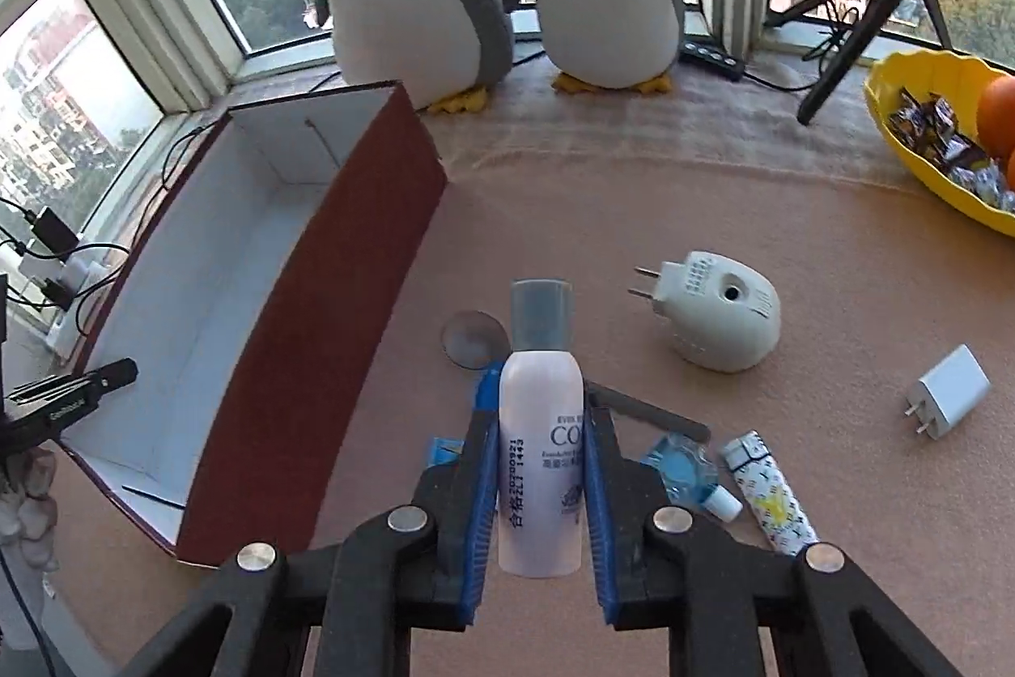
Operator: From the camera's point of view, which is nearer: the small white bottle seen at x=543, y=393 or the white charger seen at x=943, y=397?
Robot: the small white bottle
